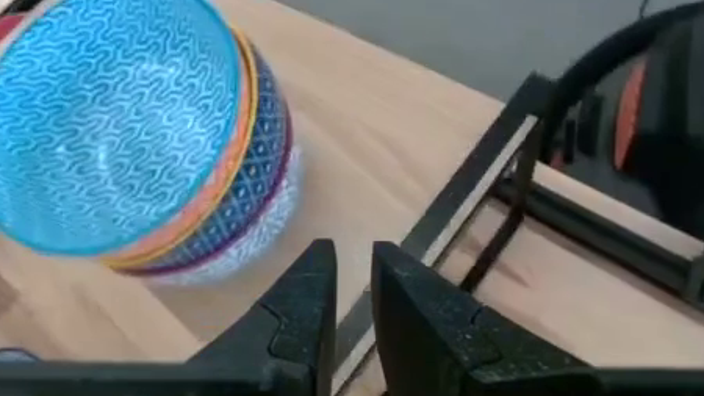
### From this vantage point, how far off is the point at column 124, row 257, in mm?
191 millimetres

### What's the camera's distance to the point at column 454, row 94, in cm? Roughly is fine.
29 centimetres

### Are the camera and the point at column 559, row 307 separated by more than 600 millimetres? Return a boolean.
False

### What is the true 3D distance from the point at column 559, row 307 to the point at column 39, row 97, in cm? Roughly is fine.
35 centimetres

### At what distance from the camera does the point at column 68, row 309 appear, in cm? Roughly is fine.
45 centimetres

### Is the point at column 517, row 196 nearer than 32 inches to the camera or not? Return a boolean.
True

